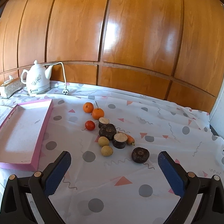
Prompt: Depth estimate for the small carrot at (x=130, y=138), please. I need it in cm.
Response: 26.8 cm

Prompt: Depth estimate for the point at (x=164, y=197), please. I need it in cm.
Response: 14.0 cm

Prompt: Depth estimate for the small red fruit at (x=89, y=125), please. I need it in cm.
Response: 29.3 cm

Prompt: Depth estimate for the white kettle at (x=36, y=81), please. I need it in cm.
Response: 43.6 cm

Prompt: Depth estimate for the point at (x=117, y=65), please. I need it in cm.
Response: 50.0 cm

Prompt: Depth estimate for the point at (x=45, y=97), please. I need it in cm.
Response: 41.5 cm

